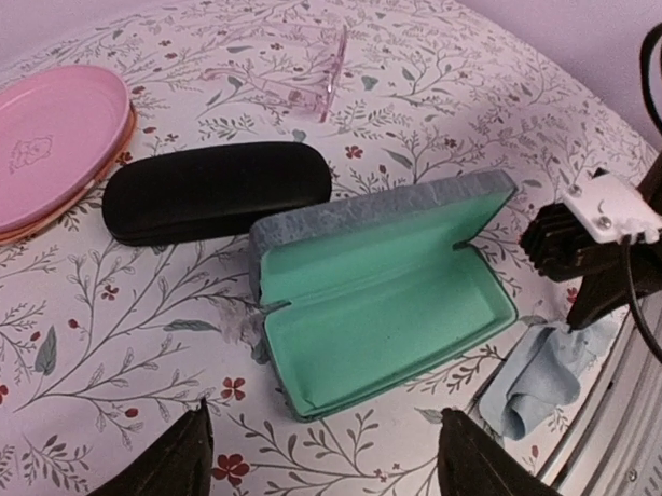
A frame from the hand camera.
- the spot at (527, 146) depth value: 36.4 centimeters
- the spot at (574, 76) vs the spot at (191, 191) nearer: The spot at (191, 191)
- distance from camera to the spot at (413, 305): 23.6 centimeters
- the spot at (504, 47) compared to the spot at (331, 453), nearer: The spot at (331, 453)
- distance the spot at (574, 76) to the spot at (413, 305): 63.0 centimeters
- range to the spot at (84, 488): 14.3 centimeters
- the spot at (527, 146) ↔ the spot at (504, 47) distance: 29.1 centimeters
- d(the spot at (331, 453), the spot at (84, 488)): 14.5 centimeters
